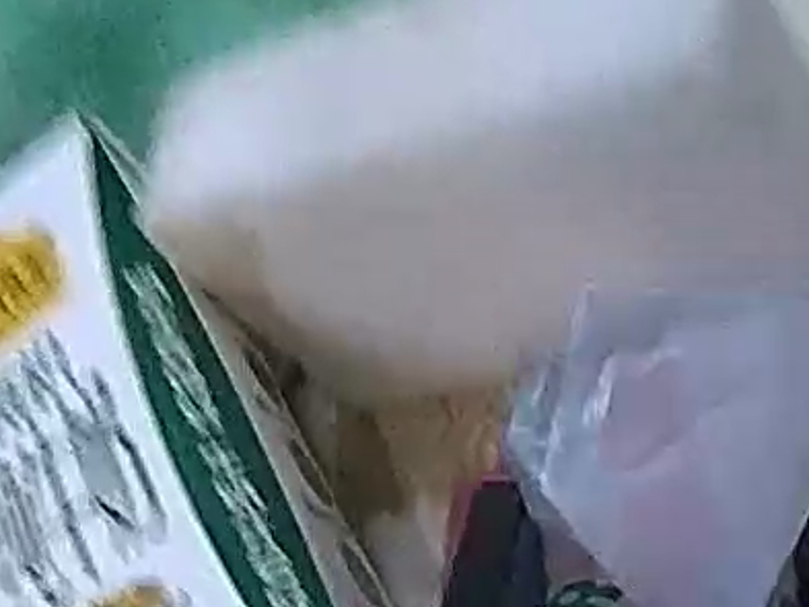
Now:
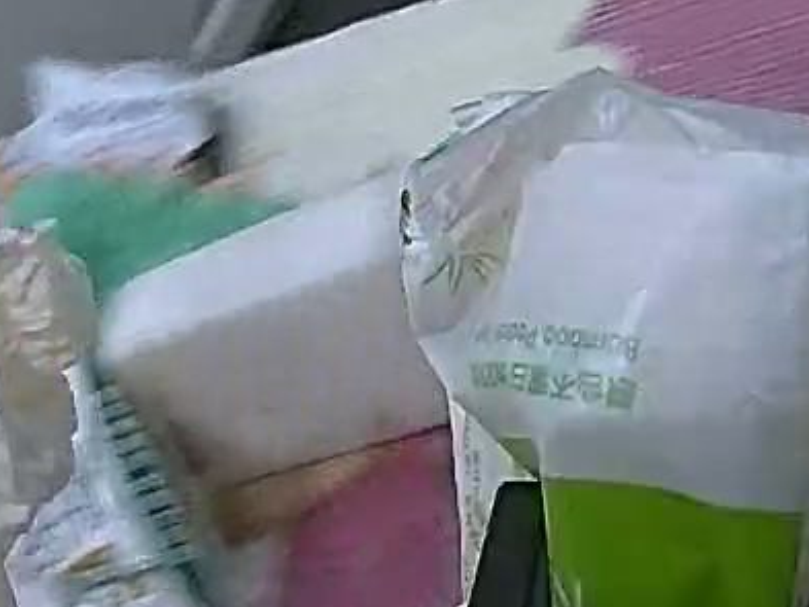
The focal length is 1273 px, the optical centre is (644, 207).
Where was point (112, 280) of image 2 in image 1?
[169, 68]
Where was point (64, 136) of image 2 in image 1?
out of view
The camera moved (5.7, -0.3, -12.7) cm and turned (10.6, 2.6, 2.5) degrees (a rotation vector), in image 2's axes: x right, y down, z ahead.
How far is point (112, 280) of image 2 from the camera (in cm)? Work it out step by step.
Match in image 1: (169, 68)
Lens distortion: too large to triangulate
Depth by eye: about 32.3 cm
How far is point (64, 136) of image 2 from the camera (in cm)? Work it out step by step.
Match in image 1: out of view, so can't triangulate
Depth by eye: about 42.3 cm
